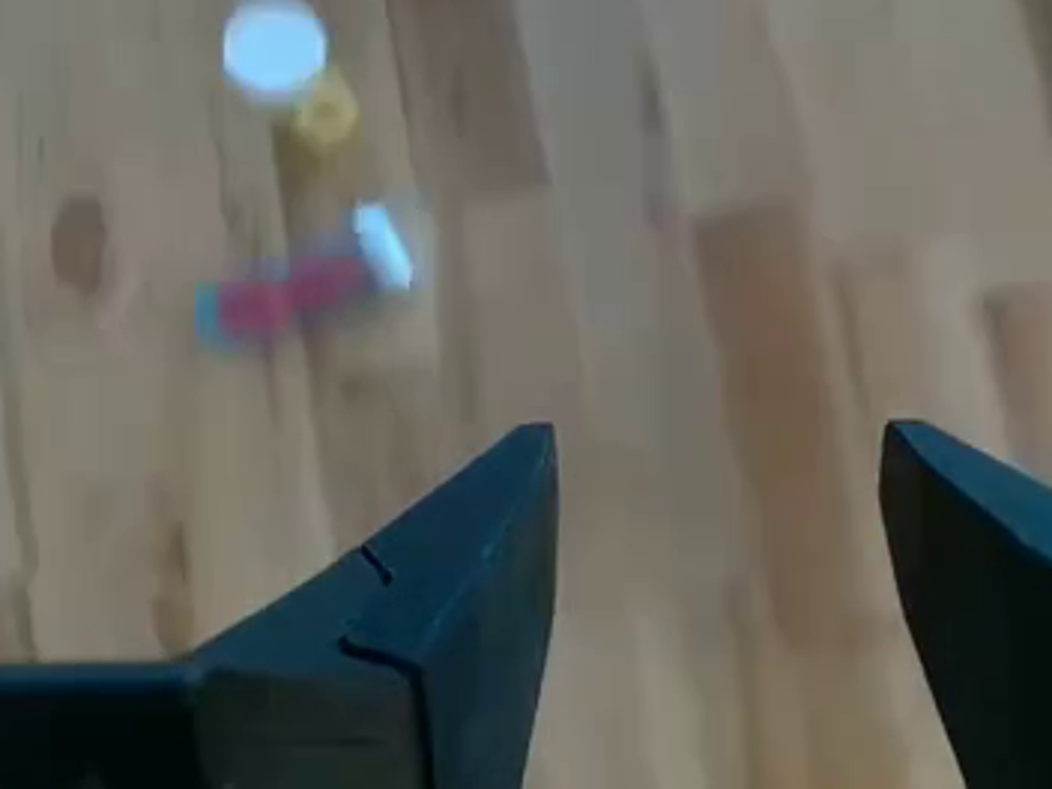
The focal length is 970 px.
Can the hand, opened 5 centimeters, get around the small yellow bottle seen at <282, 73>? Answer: yes
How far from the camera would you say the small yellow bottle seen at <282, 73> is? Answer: It's roughly 26.3 centimeters from the lens.
